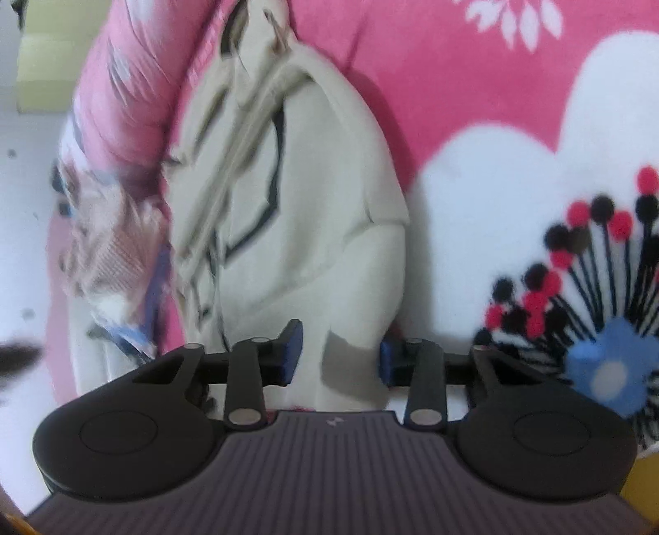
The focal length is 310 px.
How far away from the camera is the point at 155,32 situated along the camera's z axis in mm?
375

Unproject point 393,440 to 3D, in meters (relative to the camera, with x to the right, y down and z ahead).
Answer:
(0.011, 0.034, 0.053)

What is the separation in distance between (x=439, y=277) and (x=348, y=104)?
0.099 meters

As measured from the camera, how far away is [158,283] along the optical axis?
2.107ft

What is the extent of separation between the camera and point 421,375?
0.075m

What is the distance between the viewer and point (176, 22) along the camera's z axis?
1.258ft

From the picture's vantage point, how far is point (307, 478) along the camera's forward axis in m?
0.043

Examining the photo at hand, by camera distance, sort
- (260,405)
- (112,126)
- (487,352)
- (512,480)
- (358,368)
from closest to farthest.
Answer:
1. (512,480)
2. (260,405)
3. (487,352)
4. (358,368)
5. (112,126)

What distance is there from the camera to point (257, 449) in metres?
0.050

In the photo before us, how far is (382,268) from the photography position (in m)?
0.127

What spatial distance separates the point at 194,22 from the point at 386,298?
63.9 centimetres

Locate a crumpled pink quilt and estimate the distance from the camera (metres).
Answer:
(122,123), 0.486 metres

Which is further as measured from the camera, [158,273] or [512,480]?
[158,273]

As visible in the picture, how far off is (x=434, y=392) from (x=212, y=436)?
0.051 meters

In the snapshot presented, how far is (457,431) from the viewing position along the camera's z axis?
5.3 centimetres

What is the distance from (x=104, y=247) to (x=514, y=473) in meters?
0.711

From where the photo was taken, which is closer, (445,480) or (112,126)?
(445,480)

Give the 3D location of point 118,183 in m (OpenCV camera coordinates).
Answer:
(-0.529, -0.199, 0.591)
